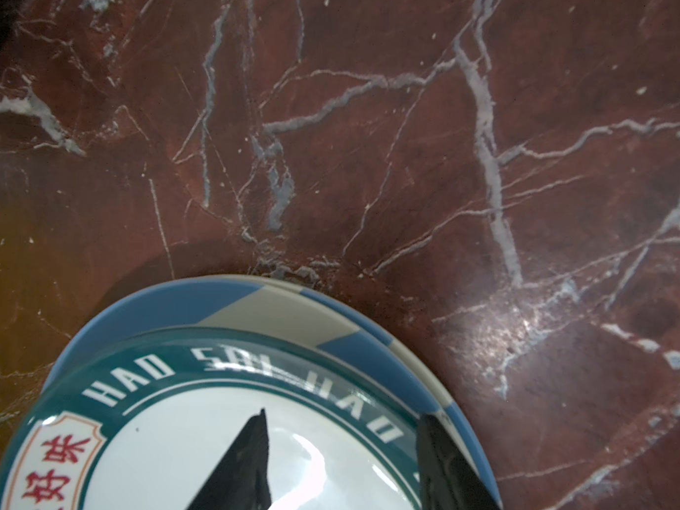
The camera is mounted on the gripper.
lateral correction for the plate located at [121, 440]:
left
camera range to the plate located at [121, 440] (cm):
13.3
